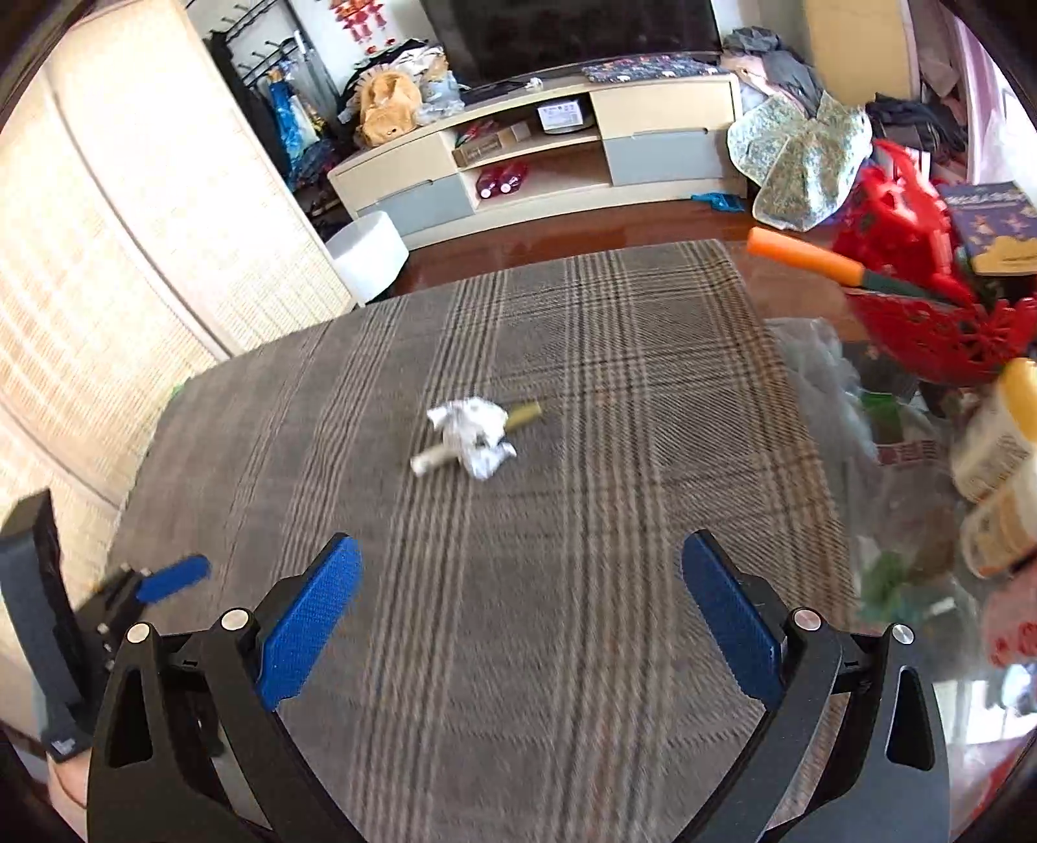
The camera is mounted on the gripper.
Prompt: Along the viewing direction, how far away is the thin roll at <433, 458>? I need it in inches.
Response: 11.1 in.

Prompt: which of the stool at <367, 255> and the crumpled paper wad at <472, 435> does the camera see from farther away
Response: The stool.

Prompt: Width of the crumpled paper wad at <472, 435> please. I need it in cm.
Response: 4.3 cm.

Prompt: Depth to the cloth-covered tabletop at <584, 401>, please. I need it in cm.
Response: 27.8 cm.

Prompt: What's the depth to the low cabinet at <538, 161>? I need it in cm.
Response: 135.8 cm.

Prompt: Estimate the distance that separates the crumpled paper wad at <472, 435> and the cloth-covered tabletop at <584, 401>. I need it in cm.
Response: 8.6 cm.

